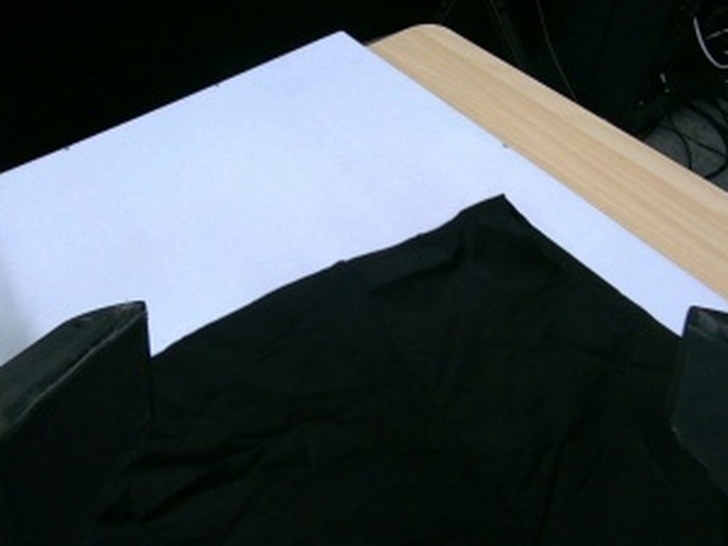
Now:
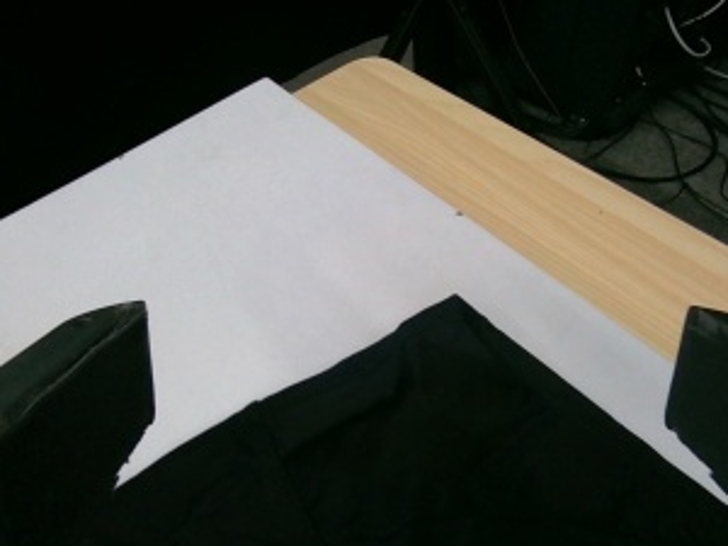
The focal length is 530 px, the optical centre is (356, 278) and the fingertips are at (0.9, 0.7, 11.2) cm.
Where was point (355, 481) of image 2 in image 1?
[421, 316]
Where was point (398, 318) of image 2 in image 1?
[453, 214]
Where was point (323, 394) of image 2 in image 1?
[397, 256]
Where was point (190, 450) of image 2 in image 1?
[292, 288]
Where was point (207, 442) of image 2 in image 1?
[305, 284]
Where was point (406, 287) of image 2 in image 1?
[460, 193]
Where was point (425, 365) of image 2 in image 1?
[477, 243]
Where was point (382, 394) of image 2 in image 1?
[444, 259]
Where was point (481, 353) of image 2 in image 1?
[522, 235]
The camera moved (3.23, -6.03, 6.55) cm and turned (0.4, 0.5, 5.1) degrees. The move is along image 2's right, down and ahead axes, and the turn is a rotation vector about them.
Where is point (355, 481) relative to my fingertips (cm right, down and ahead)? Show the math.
Match in image 1: (421, 316)
Lens distortion: small
Without the rotation = (421, 316) rotated by (-0.4, -0.5, -5.1) degrees = (420, 314)
Parallax in y = 314 − 481 = -167 px
Pixels from centre = 314 − 278 = 36 px
Depth = (focal length × move down − pixels from centre × move ahead) ÷ parallax = (530 × (-6.03) − 36 × 6.55) ÷ (-167) = (-3195.9 − 235.8) ÷ (-167) = -3431.7 ÷ (-167) = 20.5 cm
Right of the camera = (x − centre x) × depth ÷ focal length = (355 − 356) × 20.5 ÷ 530 = 0.0 cm
Down from the camera = (y − centre y) × depth ÷ focal length = (481 − 278) × 20.5 ÷ 530 = 7.9 cm
Offset = (right, down, depth) − fingertips = (0.0, 7.9, 20.5) − (0.9, 0.7, 11.2) = (-0.9, 7.2, 9.3) cm
If I closed now, would that point be between the fingertips? no
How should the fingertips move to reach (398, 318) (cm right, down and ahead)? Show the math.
Match in image 1: (453, 214)
Lens distortion: small
Without the rotation = (453, 214) rotated by (-0.4, -0.5, -5.1) degrees = (442, 210)
Parallax in y = 210 − 318 = -108 px
Pixels from centre = 210 − 278 = -68 px
Depth = (focal length × move down − pixels from centre × move ahead) ÷ parallax = (530 × (-6.03) − (-68) × 6.55) ÷ (-108) = (-3195.9 − (-445.4)) ÷ (-108) = -2750.5 ÷ (-108) = 25.5 cm
Right of the camera = (x − centre x) × depth ÷ focal length = (398 − 356) × 25.5 ÷ 530 = 2.0 cm
Down from the camera = (y − centre y) × depth ÷ focal length = (318 − 278) × 25.5 ÷ 530 = 1.9 cm
Offset = (right, down, depth) − fingertips = (2.0, 1.9, 25.5) − (0.9, 0.7, 11.2) = (1.1, 1.2, 14.3) cm
If I closed now, would that point be between the fingertips? no
